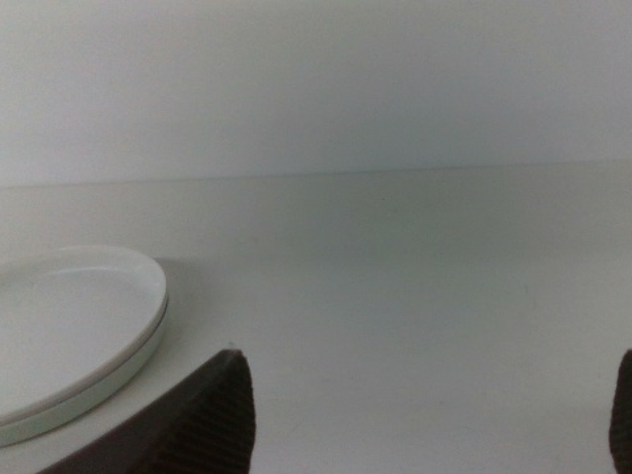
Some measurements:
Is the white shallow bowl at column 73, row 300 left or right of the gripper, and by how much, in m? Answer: 0.253 left
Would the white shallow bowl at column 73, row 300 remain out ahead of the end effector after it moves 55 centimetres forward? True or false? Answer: False
